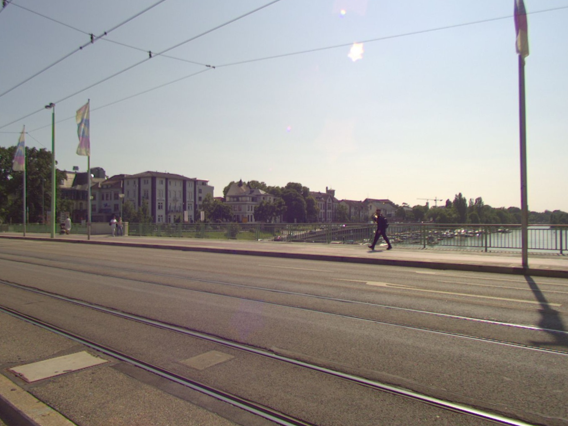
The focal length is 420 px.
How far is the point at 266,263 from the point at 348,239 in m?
7.29

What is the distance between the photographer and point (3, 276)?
10021mm

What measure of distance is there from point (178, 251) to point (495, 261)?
47.7 ft

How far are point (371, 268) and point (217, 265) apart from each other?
5.23 m

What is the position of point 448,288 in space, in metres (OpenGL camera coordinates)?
(3.63, -1.65, -9.74)

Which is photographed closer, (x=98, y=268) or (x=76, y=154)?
(x=98, y=268)

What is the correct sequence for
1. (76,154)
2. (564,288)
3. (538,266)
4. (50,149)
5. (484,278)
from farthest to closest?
(50,149), (76,154), (538,266), (484,278), (564,288)

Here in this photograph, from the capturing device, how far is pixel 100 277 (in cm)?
999

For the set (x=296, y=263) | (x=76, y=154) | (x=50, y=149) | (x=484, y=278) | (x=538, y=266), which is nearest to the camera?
(x=484, y=278)

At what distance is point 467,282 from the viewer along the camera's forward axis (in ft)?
35.6

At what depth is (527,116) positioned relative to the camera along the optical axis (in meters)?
13.2

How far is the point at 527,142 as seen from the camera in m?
13.1

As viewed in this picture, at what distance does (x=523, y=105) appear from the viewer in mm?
13116

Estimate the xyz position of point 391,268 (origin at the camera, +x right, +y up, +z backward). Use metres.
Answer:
(3.51, -1.79, -14.18)

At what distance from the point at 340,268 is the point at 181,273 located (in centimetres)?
555

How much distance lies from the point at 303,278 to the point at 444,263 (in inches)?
215

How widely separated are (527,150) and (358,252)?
740 centimetres

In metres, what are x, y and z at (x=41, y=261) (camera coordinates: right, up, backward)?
(-8.58, -1.68, -14.06)

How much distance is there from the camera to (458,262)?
1434 cm

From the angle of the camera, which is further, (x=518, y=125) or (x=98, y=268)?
(x=518, y=125)

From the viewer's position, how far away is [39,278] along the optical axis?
31.1ft

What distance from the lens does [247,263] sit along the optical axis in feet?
51.4

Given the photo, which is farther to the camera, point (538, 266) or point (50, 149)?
point (50, 149)
